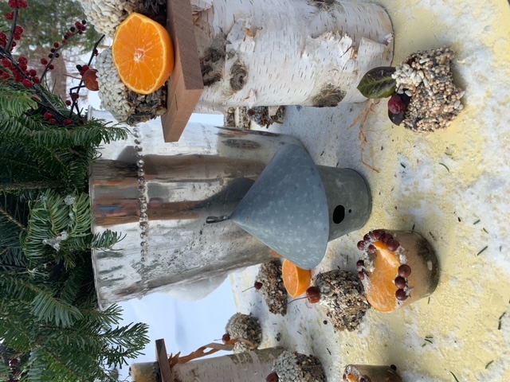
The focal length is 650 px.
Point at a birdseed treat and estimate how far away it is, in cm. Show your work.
Pixel: (427, 91)
Opposite edges: (425, 131), (428, 50)
Span in pixels = √((428 - 425)² + (131 - 50)²) = 81 px
Physical span ≈ 8.0 cm
Depth = focal length · physical span / span in pixels = 650 · 8.0 / 81 = 64.2 cm
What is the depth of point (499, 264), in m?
0.600
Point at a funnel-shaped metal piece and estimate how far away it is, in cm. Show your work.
Pixel: (288, 208)
Opposite edges: (280, 150), (299, 266)
Span in pixels = √((299 - 280)² + (266 - 150)²) = 118 px
Physical span ≈ 12.0 cm
Depth = focal length · physical span / span in pixels = 650 · 12.0 / 118 = 66.1 cm
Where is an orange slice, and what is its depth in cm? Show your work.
Pixel: (143, 53)
Opposite edges: (135, 13), (150, 93)
Span in pixels = √((150 - 135)² + (93 - 13)²) = 81 px
Physical span ≈ 7.3 cm
Depth = focal length · physical span / span in pixels = 650 · 7.3 / 81 = 58.6 cm
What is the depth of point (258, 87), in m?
0.671
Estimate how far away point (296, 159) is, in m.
0.667
